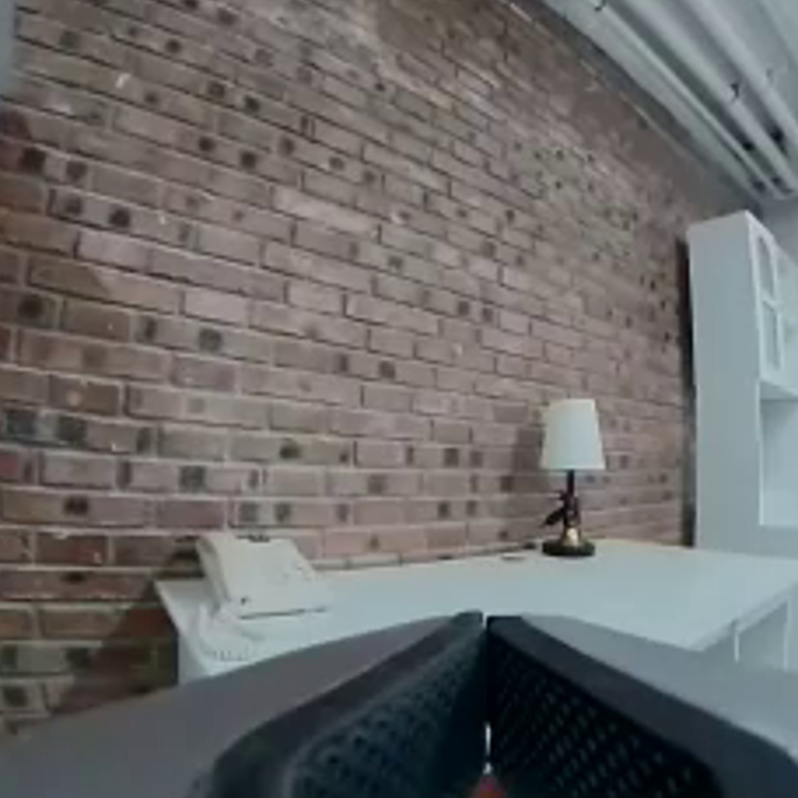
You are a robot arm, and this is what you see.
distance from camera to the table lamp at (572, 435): 124cm
